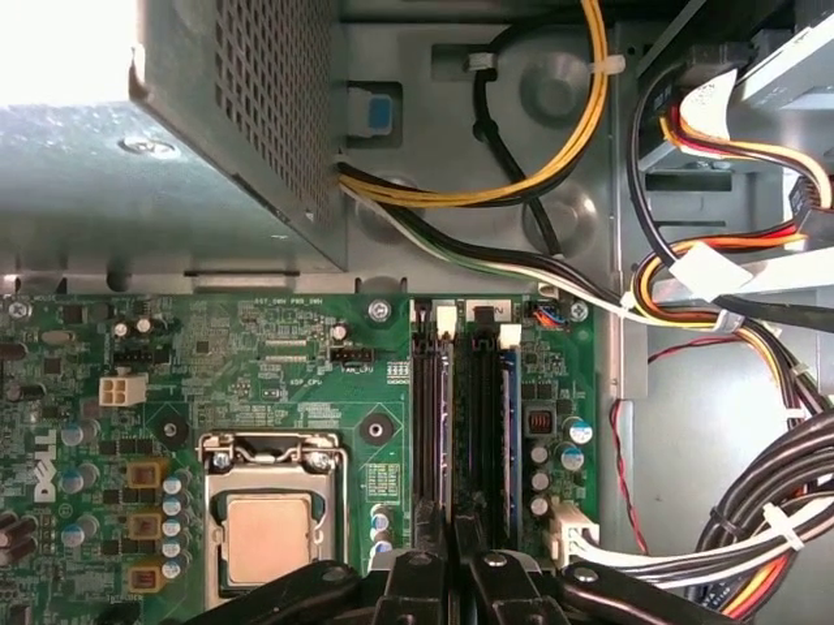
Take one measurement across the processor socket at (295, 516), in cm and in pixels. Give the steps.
True size ≈ 4.9 cm
Edge pixels: (205, 520), (345, 514)
Size in pixels = √((345 - 205)² + (520 - 514)²) = 140 px
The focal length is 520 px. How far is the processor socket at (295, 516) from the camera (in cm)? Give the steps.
Depth = focal length × true size / size in pixels = 520 × 4.9 / 140 = 18.2 cm
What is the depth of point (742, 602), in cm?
13.7
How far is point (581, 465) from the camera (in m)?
0.180
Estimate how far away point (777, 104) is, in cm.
13.5
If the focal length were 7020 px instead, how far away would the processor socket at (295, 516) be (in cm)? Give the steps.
Depth = focal length × true size / size in pixels = 7020 × 4.9 / 140 = 245.7 cm
